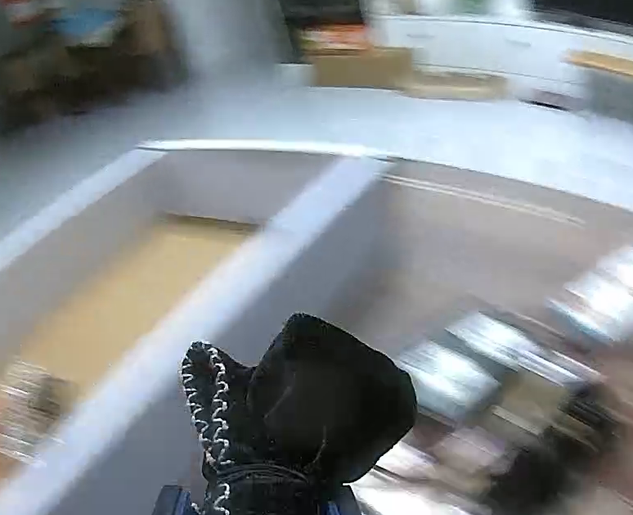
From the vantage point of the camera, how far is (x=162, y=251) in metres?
0.574

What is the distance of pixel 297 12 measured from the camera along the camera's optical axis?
3524mm

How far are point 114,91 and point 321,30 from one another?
7.201 ft

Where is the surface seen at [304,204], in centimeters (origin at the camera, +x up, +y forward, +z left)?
(4.2, 39.4, 0.9)

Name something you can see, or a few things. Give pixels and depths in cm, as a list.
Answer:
- black drawstring velvet pouch (285, 507): 9.8 cm

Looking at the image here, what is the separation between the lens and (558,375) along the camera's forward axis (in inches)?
11.82

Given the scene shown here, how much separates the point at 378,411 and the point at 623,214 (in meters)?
0.536

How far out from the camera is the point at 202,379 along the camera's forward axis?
0.420ft

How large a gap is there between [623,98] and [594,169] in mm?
770

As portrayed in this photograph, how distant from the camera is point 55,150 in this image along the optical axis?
11.434 ft

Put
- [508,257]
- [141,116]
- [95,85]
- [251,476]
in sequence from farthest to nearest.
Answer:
[95,85] → [141,116] → [508,257] → [251,476]

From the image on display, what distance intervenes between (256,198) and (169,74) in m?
4.190

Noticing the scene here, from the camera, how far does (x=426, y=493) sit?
0.276 metres

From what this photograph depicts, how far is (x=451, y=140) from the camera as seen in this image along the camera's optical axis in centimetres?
220.1

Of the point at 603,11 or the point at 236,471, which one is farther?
the point at 603,11

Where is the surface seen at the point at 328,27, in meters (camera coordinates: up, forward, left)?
(1.530, 3.096, -0.118)

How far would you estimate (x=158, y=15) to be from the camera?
12.986 ft
